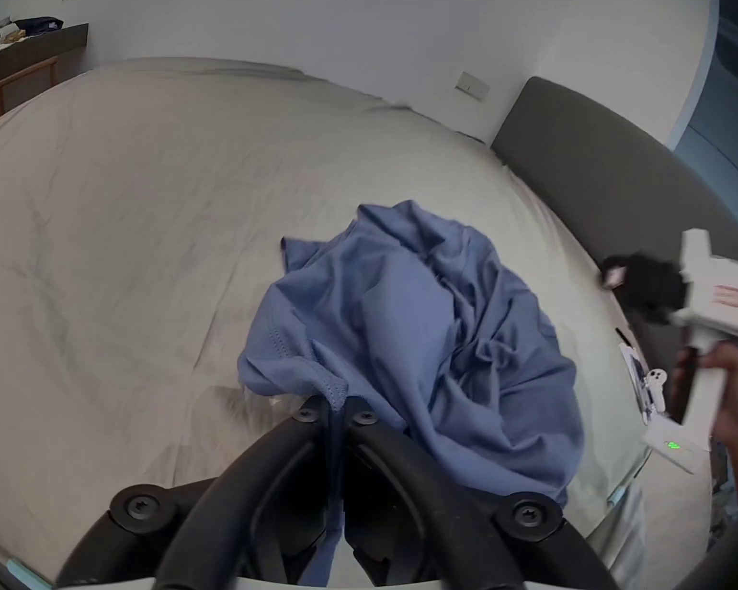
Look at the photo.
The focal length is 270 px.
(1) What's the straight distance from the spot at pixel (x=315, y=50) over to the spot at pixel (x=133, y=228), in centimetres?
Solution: 117.2 cm
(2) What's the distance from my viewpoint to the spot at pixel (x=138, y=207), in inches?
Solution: 8.0 in
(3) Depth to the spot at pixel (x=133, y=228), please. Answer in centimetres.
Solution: 18.8 cm
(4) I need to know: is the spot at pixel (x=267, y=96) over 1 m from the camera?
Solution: no
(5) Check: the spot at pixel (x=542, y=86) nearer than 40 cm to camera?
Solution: no
